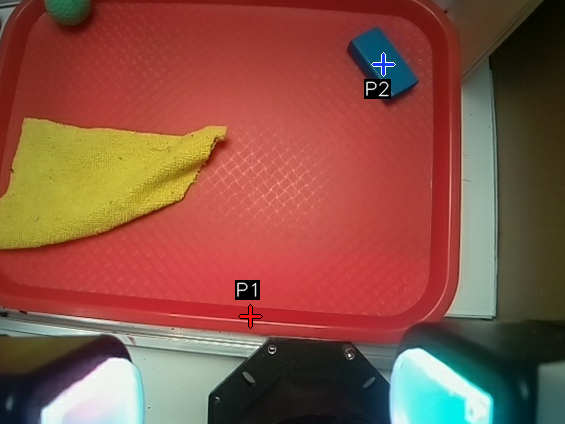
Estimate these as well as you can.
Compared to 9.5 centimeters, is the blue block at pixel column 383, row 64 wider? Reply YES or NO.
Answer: NO.
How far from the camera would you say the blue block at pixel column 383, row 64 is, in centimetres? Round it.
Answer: 33 centimeters.
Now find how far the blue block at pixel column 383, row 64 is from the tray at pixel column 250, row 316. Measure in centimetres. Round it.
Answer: 28 centimeters.
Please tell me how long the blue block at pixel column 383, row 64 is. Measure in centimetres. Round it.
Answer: 7 centimeters.
